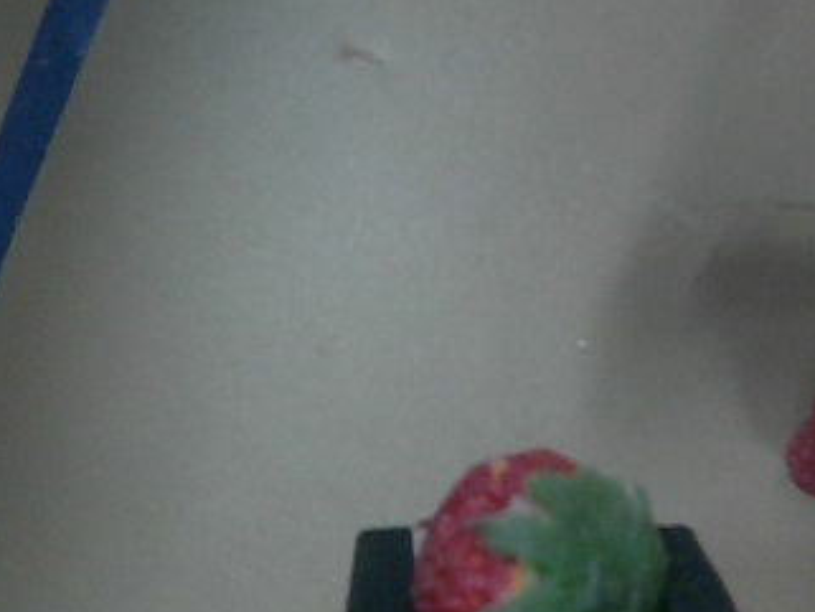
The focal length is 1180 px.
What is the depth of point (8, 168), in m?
0.22
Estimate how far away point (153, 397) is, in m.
0.22
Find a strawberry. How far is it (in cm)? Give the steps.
Position in the image: (539, 575)
Opposite edges: (412, 595), (658, 605)
Size in the image = sqrt((658 - 412)**2 + (605 - 595)**2) = 246 px
Real size ~ 2.9 cm
Depth = focal length * real size / size in the image = 1180 * 2.9 / 246 = 13.9 cm
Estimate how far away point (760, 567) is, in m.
0.21
